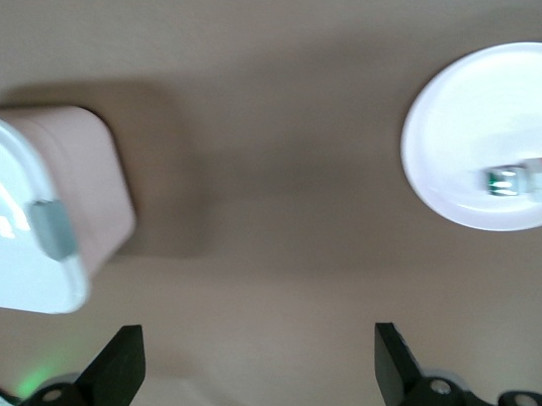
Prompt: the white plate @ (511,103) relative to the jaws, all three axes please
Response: right: 22.2 cm, then up: 11.5 cm, then forward: 20.9 cm

